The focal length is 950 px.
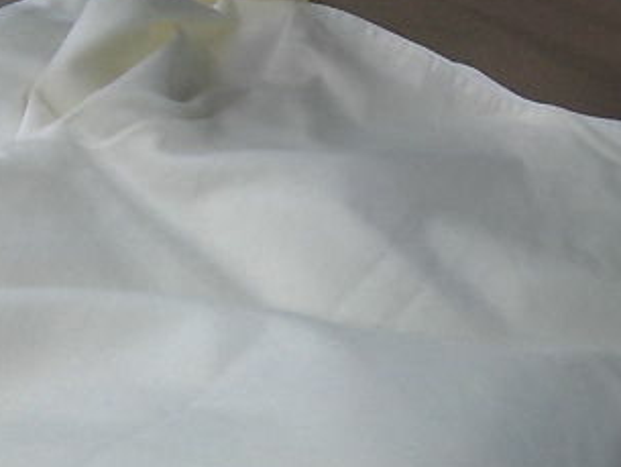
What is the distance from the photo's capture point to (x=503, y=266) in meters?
0.31

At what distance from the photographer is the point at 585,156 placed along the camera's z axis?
1.209 feet

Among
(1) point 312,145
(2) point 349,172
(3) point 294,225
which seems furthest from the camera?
(1) point 312,145

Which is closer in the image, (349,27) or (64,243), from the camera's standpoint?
(64,243)

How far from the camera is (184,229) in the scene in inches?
11.36

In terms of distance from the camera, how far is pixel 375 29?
0.41m

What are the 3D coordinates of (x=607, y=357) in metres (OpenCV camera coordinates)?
(0.089, 0.037, 0.279)

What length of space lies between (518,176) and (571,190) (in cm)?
2.1

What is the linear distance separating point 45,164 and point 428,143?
0.14 meters

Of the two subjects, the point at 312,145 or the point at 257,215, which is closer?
the point at 257,215

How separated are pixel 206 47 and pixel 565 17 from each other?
8.40 inches

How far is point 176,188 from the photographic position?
0.30 metres

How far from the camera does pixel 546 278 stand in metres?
0.31

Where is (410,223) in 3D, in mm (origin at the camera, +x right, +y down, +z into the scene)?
(33, -3, 309)

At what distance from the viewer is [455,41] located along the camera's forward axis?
0.44 meters

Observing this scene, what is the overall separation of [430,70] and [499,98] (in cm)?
3.2

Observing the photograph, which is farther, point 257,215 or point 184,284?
point 257,215

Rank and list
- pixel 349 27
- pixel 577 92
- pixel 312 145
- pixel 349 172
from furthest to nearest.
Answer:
pixel 577 92 > pixel 349 27 > pixel 312 145 > pixel 349 172

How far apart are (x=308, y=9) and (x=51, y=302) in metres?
0.21

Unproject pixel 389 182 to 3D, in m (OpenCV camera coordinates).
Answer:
(0.027, -0.017, 0.321)

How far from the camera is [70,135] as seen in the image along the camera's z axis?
306 mm

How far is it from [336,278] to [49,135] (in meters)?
0.10

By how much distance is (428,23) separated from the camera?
44.0 centimetres
